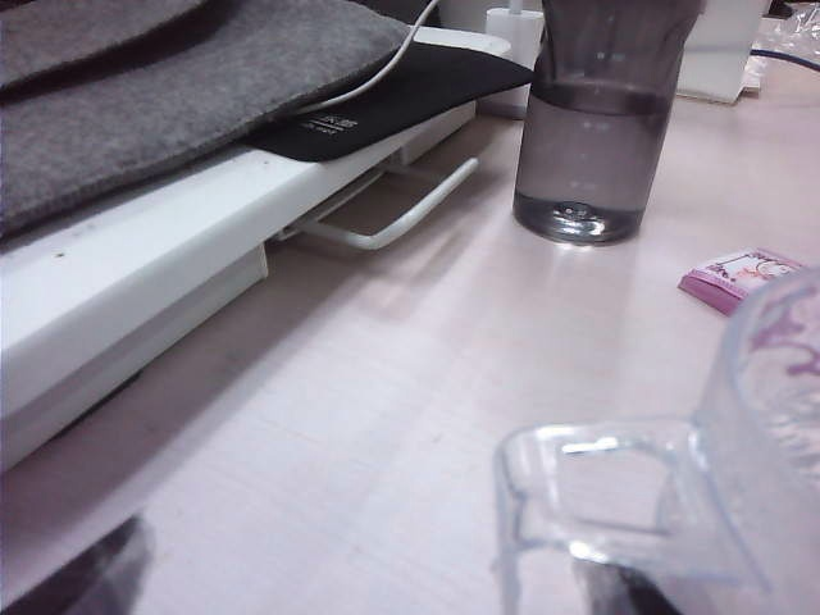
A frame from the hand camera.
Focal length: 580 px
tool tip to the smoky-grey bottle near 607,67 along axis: 8.5 in
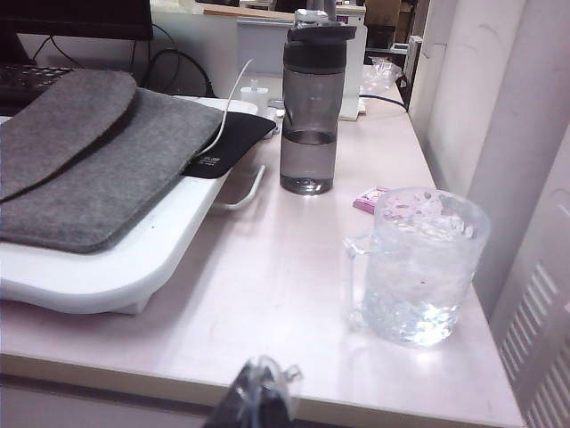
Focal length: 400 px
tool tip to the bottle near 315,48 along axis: 15.2 in
